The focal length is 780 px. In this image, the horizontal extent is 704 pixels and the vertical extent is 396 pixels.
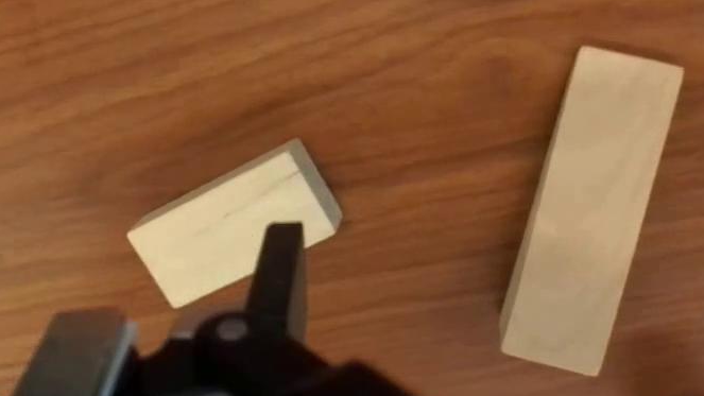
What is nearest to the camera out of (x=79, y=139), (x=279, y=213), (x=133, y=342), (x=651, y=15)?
(x=133, y=342)

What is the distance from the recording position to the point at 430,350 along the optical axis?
261 millimetres

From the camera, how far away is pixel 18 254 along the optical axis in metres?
0.279

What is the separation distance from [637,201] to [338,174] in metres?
0.091

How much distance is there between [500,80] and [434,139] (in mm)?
27

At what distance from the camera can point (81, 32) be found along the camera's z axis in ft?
0.808

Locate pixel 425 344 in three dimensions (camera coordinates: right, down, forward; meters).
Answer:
(0.025, 0.049, 0.261)

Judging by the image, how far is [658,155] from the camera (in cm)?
22.1

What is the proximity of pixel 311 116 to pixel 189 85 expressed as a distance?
40 mm

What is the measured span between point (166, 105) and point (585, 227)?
136 millimetres

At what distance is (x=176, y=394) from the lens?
0.112 m

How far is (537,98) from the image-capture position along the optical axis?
0.227m

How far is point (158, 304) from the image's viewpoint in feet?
0.902

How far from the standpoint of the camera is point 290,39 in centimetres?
23.5

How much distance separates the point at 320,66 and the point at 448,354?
104 mm

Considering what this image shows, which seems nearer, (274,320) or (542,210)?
(274,320)

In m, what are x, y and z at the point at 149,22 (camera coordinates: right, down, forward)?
(-0.062, -0.054, 0.241)

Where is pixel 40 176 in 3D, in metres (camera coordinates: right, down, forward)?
(-0.104, -0.007, 0.266)

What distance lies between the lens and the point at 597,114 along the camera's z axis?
0.220 metres

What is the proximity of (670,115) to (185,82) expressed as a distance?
146 millimetres

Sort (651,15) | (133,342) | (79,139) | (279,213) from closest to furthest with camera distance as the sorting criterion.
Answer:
(133,342)
(651,15)
(279,213)
(79,139)

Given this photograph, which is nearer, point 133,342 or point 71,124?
point 133,342

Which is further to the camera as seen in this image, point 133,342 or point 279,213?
point 279,213
